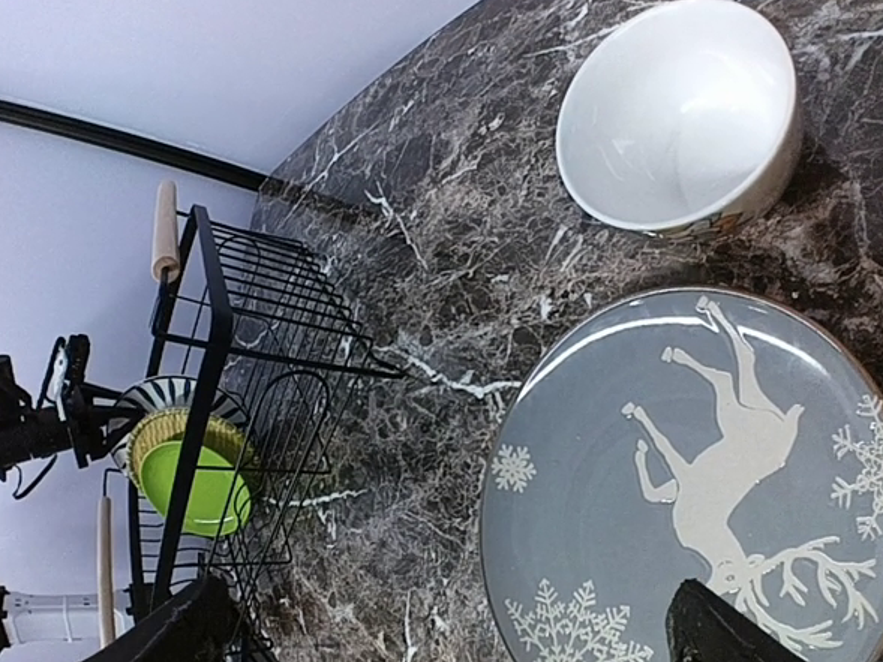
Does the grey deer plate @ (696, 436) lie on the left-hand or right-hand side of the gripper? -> right
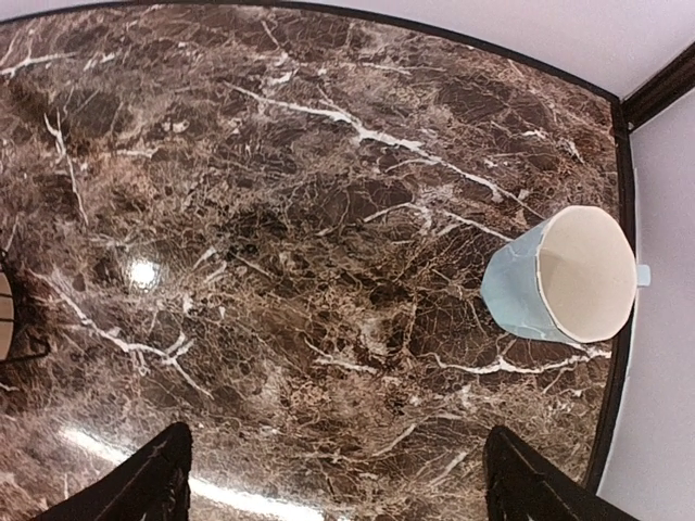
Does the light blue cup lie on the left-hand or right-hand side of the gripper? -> right
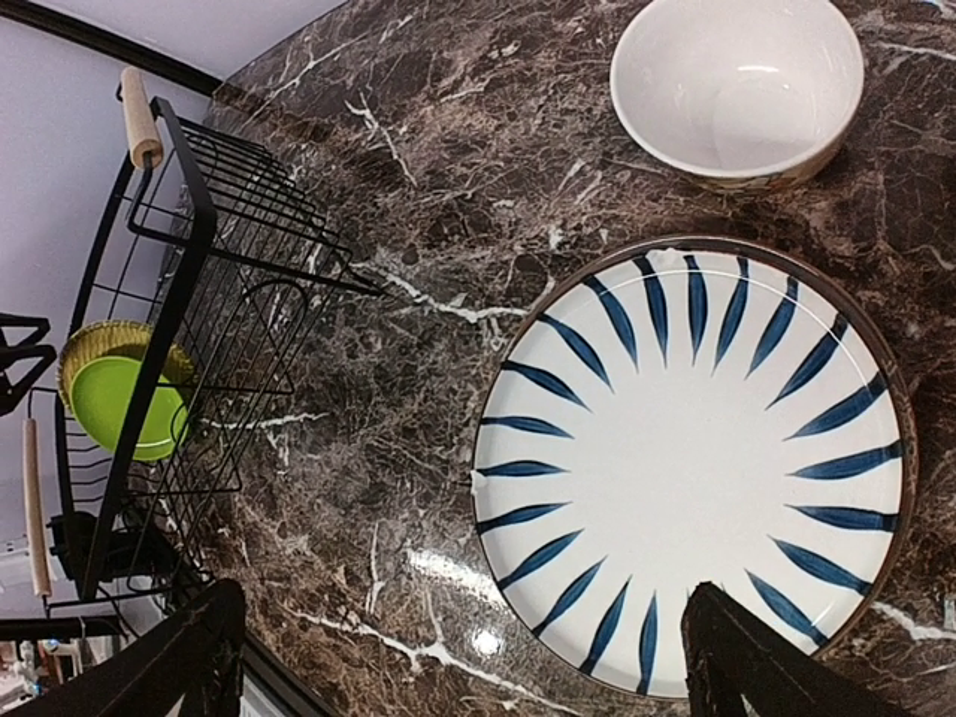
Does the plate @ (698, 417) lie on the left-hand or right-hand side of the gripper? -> right
